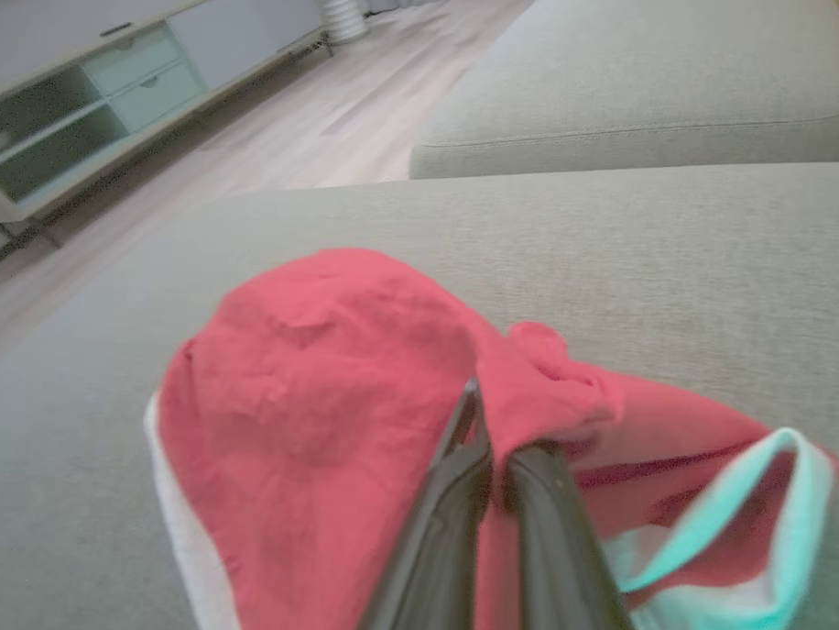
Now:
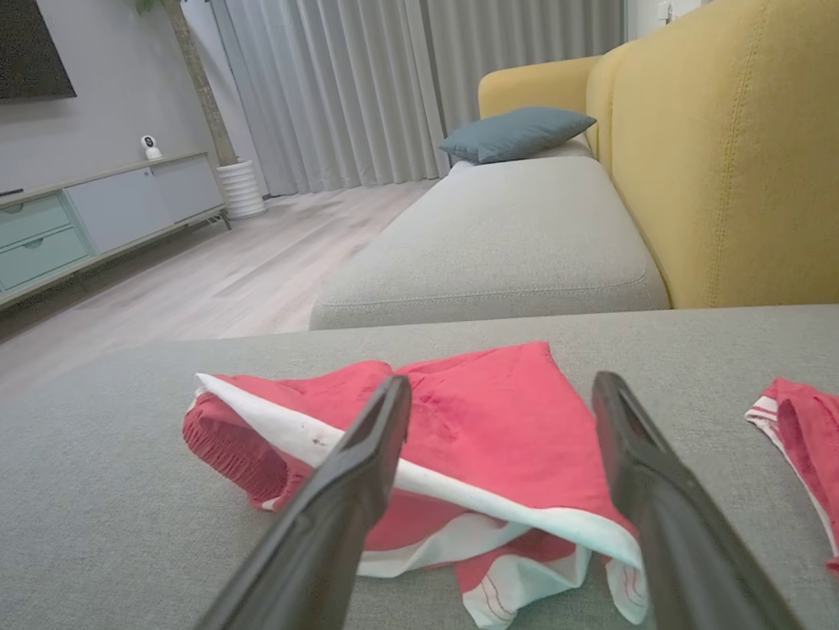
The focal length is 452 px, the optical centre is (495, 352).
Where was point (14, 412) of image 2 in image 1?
[118, 270]
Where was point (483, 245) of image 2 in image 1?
[626, 57]
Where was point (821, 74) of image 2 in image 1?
out of view
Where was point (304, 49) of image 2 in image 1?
out of view
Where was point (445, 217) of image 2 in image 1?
[574, 20]
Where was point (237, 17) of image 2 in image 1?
out of view
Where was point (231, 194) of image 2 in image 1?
[330, 14]
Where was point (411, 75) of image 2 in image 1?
out of view
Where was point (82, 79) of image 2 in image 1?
out of view
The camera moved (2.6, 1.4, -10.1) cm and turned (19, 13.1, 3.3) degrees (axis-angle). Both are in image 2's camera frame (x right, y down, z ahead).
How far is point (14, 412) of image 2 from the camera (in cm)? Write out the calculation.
Match in image 1: (118, 270)
Lens distortion: too large to triangulate
Depth by eye ≈ 45.9 cm
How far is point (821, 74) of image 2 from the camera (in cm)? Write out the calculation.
Match in image 1: out of view, so can't triangulate
Depth by eye ≈ 42.2 cm
